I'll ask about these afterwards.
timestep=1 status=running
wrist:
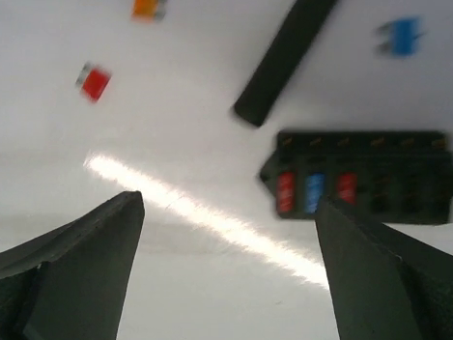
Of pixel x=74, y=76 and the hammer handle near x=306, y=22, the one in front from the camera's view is the hammer handle near x=306, y=22.
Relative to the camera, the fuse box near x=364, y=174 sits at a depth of 19.3 centimeters.
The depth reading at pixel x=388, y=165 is 19.2 centimeters.
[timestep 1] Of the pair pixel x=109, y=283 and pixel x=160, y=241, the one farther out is pixel x=160, y=241.
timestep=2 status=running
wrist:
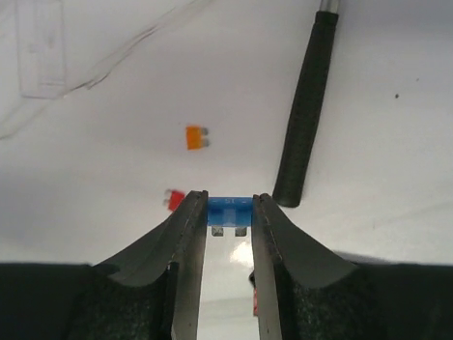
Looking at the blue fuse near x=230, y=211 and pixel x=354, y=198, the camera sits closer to the blue fuse near x=230, y=211.
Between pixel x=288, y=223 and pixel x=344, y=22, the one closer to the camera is pixel x=288, y=223.
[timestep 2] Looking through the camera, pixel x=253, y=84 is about 28.0 centimeters away.
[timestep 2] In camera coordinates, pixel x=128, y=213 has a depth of 36.2 centimeters.
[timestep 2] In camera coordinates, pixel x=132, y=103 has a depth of 33.6 centimeters.
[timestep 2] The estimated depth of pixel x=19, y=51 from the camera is 39.3 centimeters.
